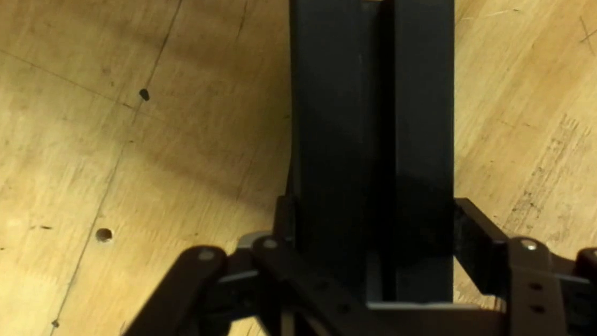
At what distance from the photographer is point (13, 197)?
23.3 cm

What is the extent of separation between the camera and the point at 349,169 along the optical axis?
0.457ft

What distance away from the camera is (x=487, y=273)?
0.434 ft

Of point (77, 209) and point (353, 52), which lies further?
point (77, 209)

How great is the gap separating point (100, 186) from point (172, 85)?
0.075 metres

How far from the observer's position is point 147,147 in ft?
0.757

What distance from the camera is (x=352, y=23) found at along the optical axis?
0.132m

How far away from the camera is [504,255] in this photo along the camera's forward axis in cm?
12.2

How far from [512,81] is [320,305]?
20.6cm

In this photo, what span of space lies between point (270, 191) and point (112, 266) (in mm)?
110

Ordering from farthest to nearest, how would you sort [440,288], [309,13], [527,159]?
[527,159] → [440,288] → [309,13]

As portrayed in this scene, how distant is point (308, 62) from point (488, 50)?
0.147 meters

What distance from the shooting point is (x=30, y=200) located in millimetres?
234

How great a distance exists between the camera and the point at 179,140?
23.1 cm

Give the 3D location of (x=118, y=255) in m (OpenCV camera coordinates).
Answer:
(-0.112, 0.054, 0.245)

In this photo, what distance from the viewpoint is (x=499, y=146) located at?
24.1cm

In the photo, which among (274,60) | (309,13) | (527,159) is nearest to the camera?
(309,13)

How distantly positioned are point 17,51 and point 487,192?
28.6 cm

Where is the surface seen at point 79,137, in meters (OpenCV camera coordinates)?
(-0.126, -0.017, 0.227)

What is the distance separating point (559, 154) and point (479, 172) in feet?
0.169

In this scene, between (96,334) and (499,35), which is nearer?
(499,35)

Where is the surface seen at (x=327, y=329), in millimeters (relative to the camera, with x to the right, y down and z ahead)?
(6, 33, 82)
